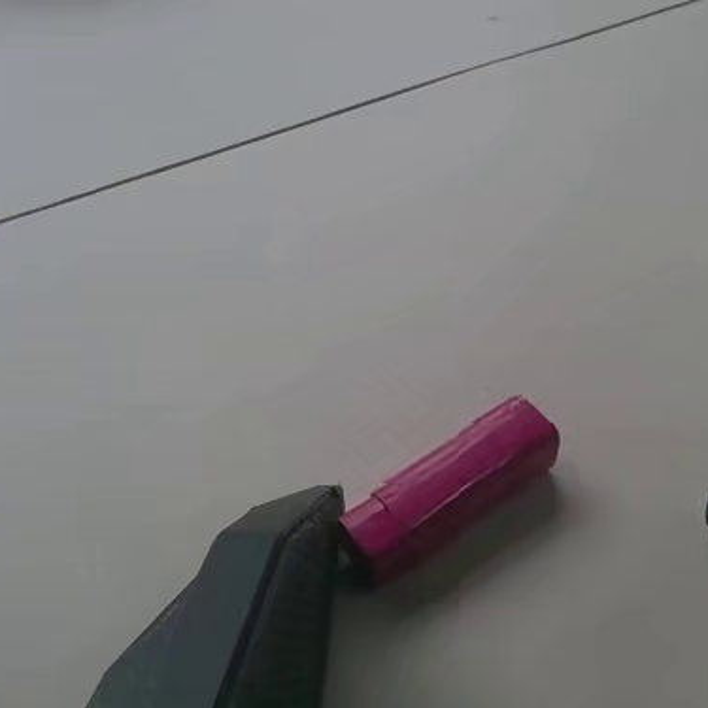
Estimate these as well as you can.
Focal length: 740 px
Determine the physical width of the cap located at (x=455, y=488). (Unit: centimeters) 1.1 cm
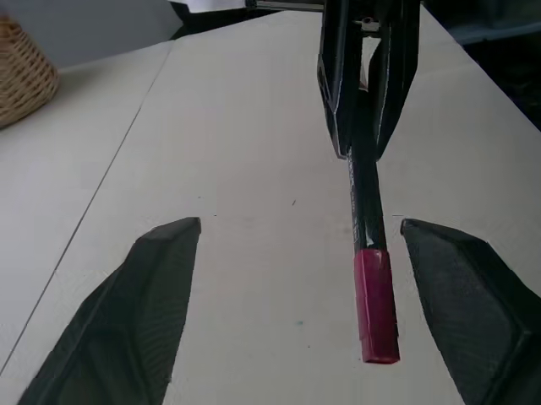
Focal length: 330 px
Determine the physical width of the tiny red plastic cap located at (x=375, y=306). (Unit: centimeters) 1.1 cm
